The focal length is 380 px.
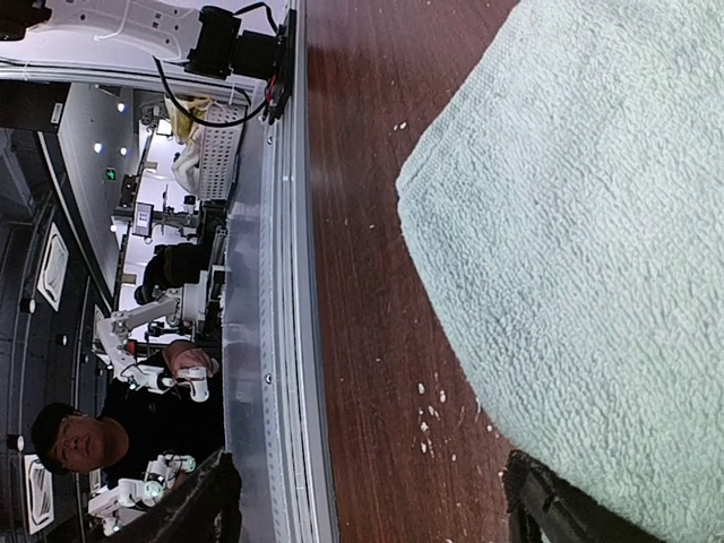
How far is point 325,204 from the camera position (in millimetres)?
255

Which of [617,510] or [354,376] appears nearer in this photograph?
[617,510]

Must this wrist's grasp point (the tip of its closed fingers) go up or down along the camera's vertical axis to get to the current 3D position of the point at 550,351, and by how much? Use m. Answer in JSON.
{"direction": "up", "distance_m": 0.033}

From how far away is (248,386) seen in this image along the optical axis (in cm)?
45.0

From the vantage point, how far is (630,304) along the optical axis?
7.1cm

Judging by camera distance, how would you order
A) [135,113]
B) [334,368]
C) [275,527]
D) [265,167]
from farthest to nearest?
[135,113] → [265,167] → [275,527] → [334,368]

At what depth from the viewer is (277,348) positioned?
1.082 feet

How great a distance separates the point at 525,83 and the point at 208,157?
83.2 centimetres

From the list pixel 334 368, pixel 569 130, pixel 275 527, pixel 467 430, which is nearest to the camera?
pixel 569 130

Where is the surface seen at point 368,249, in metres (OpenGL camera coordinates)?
(0.000, 0.010, -0.190)

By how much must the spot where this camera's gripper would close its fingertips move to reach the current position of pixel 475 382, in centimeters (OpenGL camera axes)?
(3.3, 1.9, -2.3)

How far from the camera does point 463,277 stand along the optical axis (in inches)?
4.93

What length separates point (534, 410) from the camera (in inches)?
3.64

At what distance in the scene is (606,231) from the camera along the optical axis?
0.256 feet

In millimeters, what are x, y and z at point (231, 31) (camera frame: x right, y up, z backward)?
(-171, 300, -398)

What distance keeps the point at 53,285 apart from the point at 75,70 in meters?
3.664

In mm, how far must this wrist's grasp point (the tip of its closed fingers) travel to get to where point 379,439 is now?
77

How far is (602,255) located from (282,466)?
30.4cm

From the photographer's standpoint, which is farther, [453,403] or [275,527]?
[275,527]

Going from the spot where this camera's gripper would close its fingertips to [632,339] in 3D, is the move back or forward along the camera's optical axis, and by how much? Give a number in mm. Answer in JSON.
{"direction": "back", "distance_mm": 23}

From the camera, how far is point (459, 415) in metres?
0.119

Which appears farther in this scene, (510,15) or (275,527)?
(275,527)

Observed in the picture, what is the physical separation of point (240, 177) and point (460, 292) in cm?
68.3

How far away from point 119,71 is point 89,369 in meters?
4.055

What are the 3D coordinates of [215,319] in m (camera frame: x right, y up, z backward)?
(-0.417, -0.138, -0.992)

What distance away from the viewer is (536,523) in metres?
0.074

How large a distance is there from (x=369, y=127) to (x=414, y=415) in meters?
0.148
